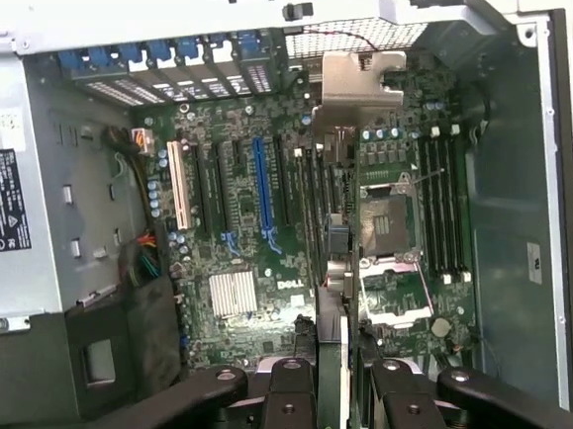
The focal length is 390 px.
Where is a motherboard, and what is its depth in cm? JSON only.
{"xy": [244, 195], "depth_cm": 39.2}
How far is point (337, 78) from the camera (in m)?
0.11
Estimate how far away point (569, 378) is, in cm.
26.0
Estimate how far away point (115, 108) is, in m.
0.35
